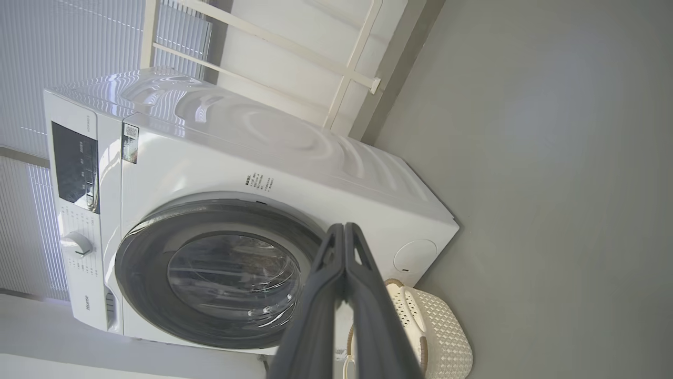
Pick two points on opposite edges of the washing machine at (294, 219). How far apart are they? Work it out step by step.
Physical size ≈ 78.2 cm
Endpoints: (54, 192), (450, 238)
Size in pixels = √((450 − 54)² + (238 − 192)²) = 399 px
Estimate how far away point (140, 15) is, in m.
0.913
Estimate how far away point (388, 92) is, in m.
1.085
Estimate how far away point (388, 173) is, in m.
0.629
